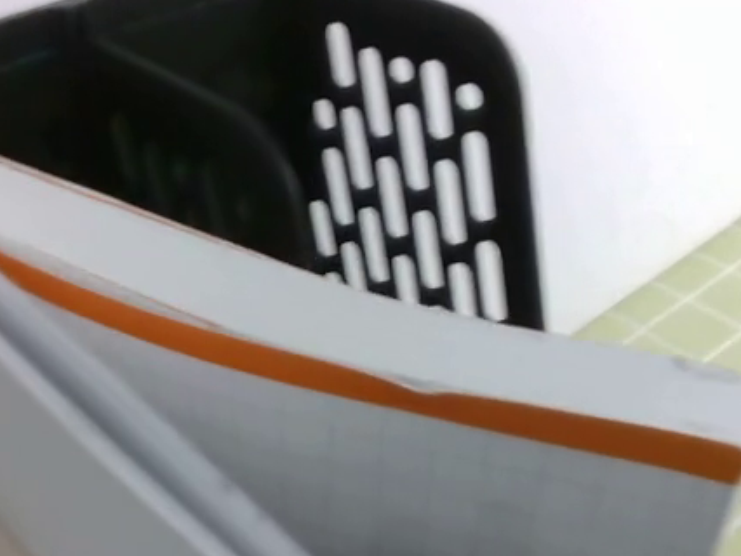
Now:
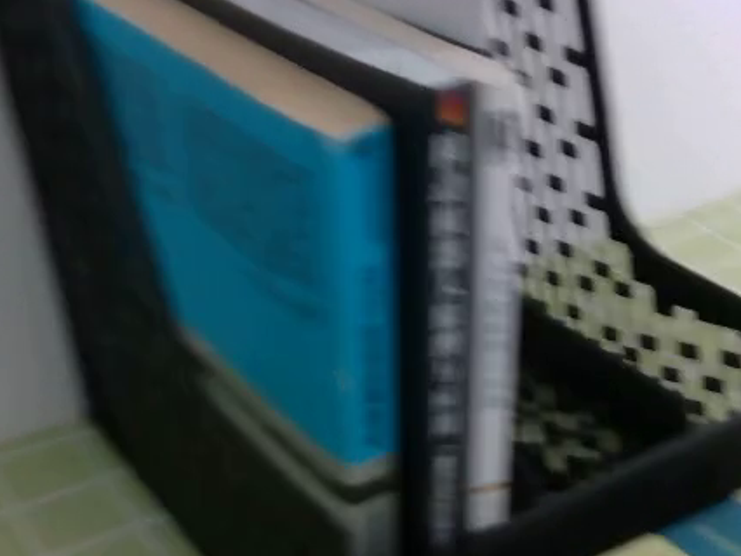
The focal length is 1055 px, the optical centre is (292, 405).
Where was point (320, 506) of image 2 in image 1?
out of view
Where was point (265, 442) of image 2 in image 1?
out of view
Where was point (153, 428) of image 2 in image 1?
out of view
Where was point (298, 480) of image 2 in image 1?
out of view
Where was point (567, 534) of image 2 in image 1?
out of view
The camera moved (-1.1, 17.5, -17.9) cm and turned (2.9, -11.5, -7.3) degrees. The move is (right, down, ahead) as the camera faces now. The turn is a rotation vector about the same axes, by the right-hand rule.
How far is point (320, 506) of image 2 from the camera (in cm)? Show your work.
In image 1: out of view, so can't triangulate
Estimated depth ≈ 39.1 cm
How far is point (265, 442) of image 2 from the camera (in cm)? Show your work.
In image 1: out of view, so can't triangulate
Estimated depth ≈ 41.7 cm
